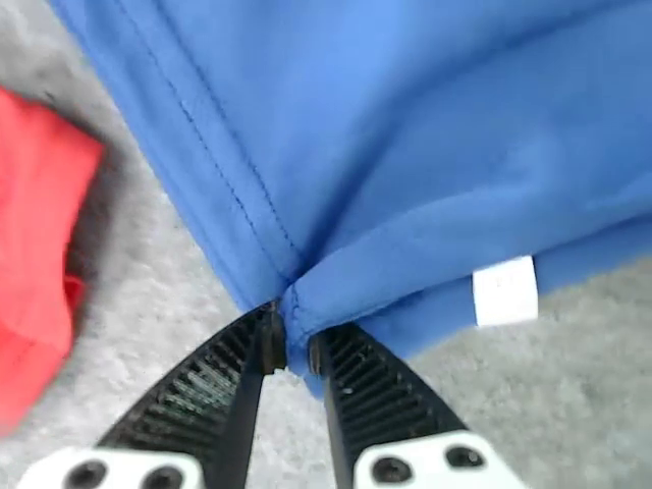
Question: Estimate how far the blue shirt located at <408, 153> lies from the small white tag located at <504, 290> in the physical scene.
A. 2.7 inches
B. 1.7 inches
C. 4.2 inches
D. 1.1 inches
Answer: B

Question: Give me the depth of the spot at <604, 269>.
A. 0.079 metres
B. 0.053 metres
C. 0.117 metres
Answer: C

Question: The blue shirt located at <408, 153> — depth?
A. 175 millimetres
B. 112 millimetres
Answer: B

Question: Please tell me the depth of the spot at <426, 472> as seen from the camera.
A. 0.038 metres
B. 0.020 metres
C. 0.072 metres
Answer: C

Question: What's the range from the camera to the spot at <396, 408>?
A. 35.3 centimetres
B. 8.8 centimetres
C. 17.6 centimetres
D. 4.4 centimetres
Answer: B

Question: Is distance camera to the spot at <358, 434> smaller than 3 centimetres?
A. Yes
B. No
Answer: B

